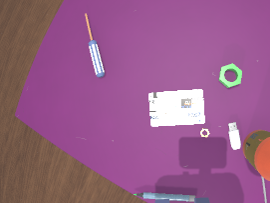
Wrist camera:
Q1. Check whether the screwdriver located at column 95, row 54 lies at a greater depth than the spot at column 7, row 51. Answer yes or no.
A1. no

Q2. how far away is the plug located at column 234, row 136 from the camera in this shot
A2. roughly 30.3 centimeters

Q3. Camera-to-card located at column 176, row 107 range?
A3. roughly 33.8 centimeters

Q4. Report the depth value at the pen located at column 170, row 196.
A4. roughly 32.7 centimeters

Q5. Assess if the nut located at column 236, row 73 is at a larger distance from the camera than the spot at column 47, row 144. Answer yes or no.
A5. no

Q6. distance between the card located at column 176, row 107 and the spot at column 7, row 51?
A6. roughly 178.3 centimeters

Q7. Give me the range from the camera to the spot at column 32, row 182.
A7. roughly 152.5 centimeters

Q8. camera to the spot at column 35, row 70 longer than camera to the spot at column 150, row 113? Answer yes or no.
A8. yes

